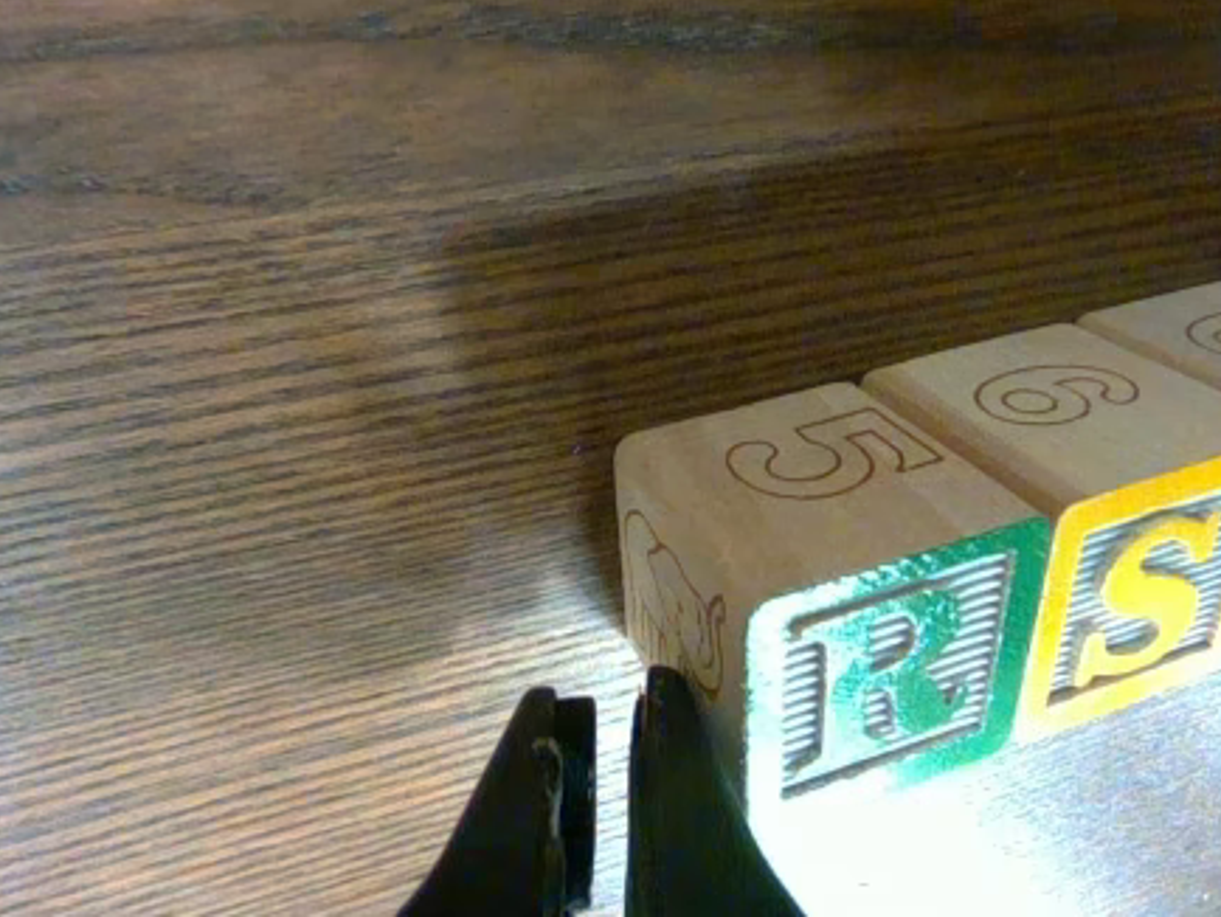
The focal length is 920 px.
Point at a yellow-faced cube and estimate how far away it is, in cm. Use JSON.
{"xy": [1135, 454], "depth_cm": 8.7}
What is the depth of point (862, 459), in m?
0.091
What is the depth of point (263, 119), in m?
0.075
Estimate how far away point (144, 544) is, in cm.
8.7
